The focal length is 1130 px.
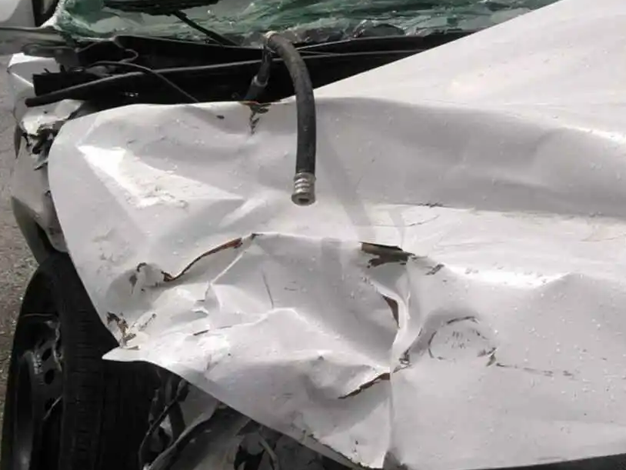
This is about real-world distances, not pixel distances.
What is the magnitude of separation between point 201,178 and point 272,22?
3.20 ft

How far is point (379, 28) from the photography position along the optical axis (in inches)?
113

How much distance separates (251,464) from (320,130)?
2.06ft

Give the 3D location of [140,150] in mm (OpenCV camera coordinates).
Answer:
(-325, -162, 2240)

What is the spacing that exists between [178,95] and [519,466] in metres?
1.37

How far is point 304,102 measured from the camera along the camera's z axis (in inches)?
85.0

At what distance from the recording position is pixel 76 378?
7.84ft

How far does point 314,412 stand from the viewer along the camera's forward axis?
1.69m

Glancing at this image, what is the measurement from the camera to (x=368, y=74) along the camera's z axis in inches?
91.9

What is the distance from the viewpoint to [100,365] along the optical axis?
2398 millimetres

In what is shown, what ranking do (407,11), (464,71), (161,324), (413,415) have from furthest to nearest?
1. (407,11)
2. (464,71)
3. (161,324)
4. (413,415)

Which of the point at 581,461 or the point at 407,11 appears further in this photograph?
the point at 407,11

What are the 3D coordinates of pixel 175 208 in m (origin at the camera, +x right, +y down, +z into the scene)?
(-0.24, -0.05, 2.07)

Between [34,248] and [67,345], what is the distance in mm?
641

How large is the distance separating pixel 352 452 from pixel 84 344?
96 cm

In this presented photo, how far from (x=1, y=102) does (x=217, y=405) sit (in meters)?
5.25

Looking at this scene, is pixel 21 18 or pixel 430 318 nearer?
pixel 430 318

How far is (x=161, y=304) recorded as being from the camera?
192cm

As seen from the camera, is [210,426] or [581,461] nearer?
[581,461]

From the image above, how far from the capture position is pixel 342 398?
168 cm

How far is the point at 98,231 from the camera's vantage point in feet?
6.84

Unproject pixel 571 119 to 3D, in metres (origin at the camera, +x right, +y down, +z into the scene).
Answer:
(0.46, -0.21, 1.99)

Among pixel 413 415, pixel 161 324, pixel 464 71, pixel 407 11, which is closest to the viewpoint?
pixel 413 415
